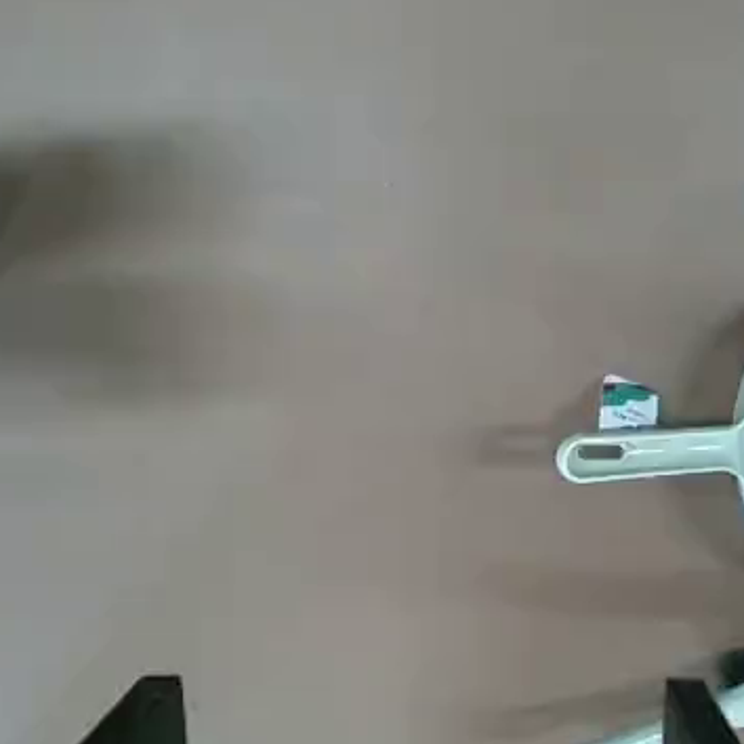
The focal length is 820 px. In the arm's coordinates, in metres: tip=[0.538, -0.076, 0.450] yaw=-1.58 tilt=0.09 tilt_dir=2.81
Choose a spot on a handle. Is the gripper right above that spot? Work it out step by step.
Handle: pixel (610, 457)
Spot straight below the gripper: (489, 365)
Gap right in the image ≈ 0.084 m
Gap up in the image ≈ -0.056 m
Image right, in the arm's axes = (cos(yaw), sin(yaw)) = (cos(-1.58), sin(-1.58)) = (-0.009, -1.000)
Image up, in the arm's axes = (-sin(yaw), cos(yaw)) = (1.000, -0.009)
Move = gap right × image right + gap up × image up = 0.084 × (-0.009, -1.000) + (-0.056) × (1.000, -0.009) = (-0.057, -0.083) m
Target = tip + move = (0.538, -0.076) + (-0.057, -0.083) = (0.481, -0.159) m
Distance to move = √((-0.057)² + (-0.083)²) = 0.101 m
Lined up (within 0.02 m)? 0.101 ≥ 0.02, so no
